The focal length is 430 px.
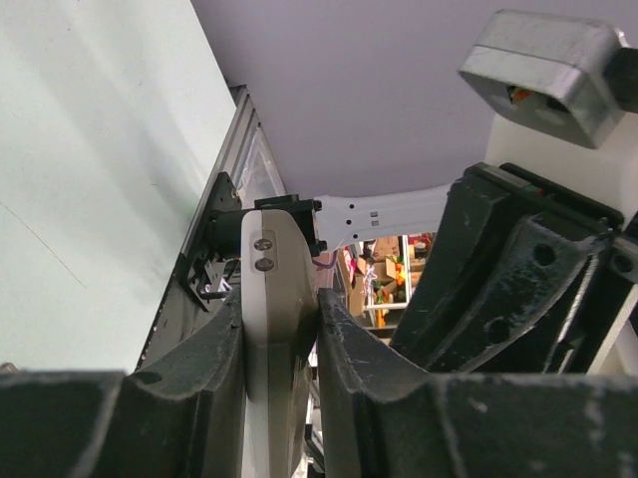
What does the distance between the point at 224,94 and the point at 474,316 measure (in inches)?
23.20

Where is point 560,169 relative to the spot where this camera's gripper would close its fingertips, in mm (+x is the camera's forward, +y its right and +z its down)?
(13, 99, -45)

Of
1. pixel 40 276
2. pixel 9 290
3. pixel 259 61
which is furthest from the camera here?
pixel 259 61

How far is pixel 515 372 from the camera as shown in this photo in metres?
0.175

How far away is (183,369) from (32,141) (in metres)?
0.314

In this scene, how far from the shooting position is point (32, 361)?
287 millimetres

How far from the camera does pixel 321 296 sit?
0.433 feet

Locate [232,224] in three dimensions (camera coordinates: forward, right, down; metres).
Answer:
(0.533, -0.109, -0.018)

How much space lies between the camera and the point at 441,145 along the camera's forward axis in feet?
2.627

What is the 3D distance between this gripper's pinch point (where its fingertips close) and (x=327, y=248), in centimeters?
35.3

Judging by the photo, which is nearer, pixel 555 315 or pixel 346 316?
pixel 346 316

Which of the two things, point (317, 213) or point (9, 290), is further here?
point (317, 213)

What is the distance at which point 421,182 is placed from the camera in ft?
2.848

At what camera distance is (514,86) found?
0.133 metres

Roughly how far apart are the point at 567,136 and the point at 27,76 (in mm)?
353

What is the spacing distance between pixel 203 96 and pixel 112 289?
32.8 cm

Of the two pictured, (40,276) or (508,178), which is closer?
(508,178)

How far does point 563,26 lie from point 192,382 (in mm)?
137

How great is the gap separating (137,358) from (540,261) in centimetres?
36.4

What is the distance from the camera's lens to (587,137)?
140 millimetres

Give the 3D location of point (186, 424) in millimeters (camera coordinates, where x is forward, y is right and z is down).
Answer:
(50, -16, 22)

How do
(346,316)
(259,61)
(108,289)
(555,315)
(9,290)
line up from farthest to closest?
(259,61), (108,289), (9,290), (555,315), (346,316)

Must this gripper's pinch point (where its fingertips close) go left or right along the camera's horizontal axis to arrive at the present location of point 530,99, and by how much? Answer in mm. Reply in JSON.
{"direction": "right", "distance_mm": 78}

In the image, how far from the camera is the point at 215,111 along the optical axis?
24.42 inches

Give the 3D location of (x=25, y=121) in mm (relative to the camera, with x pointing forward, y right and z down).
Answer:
(301, -217, -87)

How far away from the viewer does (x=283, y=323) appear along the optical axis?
112 mm

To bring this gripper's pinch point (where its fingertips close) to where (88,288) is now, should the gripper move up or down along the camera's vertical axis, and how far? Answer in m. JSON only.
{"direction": "down", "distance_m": 0.022}
